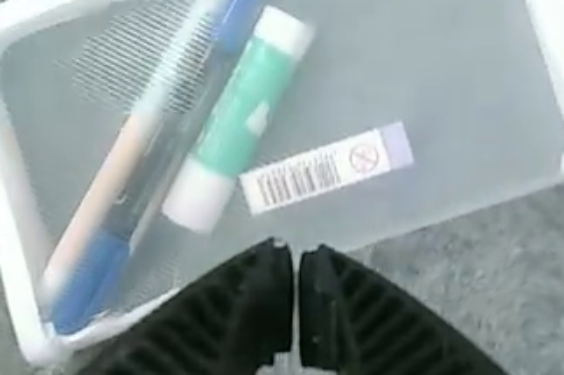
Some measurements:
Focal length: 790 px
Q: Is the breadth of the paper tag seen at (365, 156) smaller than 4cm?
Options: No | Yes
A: Yes
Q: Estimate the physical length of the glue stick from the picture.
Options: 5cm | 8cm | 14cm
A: 8cm
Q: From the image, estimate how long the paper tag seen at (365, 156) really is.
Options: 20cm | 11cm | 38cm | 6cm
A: 6cm
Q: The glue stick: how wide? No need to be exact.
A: 2cm
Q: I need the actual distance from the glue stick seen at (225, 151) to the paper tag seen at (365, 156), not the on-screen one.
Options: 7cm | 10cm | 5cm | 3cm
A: 5cm
